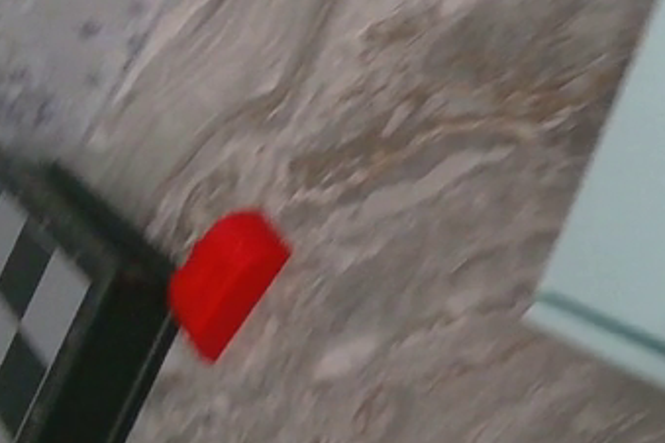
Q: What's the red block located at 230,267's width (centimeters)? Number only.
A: 3
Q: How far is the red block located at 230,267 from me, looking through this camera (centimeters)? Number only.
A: 32
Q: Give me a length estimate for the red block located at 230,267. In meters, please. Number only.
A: 0.06
